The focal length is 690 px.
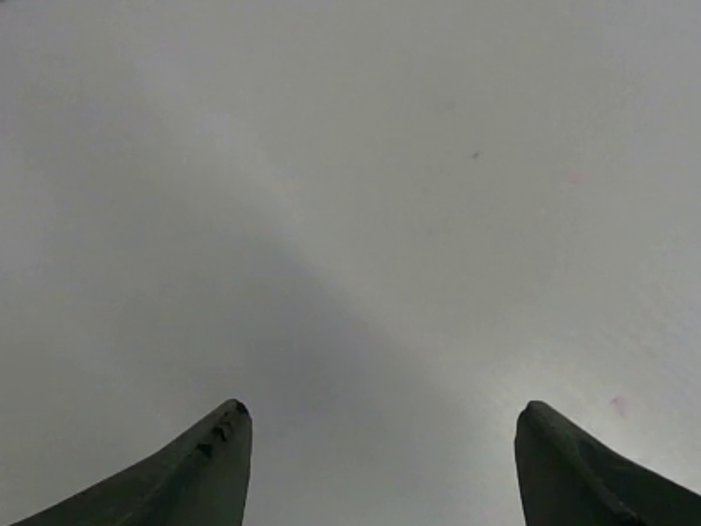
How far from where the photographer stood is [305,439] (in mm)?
325

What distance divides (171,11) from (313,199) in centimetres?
13.1

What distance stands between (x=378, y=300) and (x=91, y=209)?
0.156 m

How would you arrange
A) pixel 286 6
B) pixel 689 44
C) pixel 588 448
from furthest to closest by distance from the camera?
pixel 286 6, pixel 689 44, pixel 588 448

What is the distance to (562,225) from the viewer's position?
32.9 cm

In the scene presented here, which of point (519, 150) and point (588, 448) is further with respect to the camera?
point (519, 150)

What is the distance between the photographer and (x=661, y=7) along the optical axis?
34.3 centimetres

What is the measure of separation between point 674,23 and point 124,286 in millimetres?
307

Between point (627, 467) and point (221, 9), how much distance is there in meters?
0.338

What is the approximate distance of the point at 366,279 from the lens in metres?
0.336

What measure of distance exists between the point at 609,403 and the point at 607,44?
17.9cm

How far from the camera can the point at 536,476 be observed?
12.4 centimetres

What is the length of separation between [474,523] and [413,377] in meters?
0.074

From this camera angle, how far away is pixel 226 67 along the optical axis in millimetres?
368

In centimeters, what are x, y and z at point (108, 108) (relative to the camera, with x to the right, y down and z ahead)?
(-12.6, -8.0, 37.2)

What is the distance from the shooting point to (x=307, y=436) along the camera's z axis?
32.6cm

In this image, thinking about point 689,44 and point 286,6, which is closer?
point 689,44

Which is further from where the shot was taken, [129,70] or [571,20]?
[129,70]

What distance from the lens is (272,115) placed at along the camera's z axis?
0.359 metres

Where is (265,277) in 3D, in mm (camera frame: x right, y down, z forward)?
(-42, 8, 343)

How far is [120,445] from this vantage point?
337 millimetres

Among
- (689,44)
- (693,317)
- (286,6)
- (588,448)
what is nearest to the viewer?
(588,448)

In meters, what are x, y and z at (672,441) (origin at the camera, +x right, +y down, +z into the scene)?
(0.149, 0.083, 0.303)
